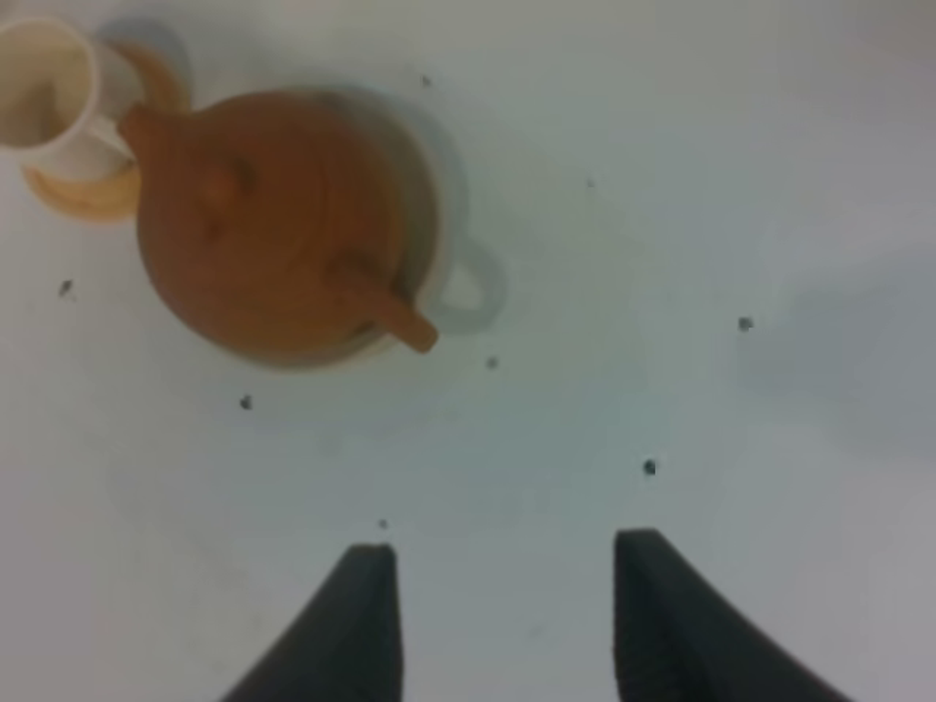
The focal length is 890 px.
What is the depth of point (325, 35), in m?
0.351
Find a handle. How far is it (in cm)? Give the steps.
Position in the image: (348, 277)
Opposite edges: (337, 265), (430, 347)
Span in pixels = √((430 − 337)² + (347 − 265)²) = 124 px
Physical span ≈ 3.9 cm
Depth = focal length × physical span ÷ span in pixels = 890 × 3.9 ÷ 124 = 28.0 cm
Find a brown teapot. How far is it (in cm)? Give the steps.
Position in the image: (274, 220)
Opposite edges: (140, 242), (403, 216)
Span in pixels = √((403 − 140)² + (242 − 216)²) = 264 px
Physical span ≈ 8.6 cm
Depth = focal length × physical span ÷ span in pixels = 890 × 8.6 ÷ 264 = 29.0 cm
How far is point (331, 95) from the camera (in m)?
0.347
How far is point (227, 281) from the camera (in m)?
0.278
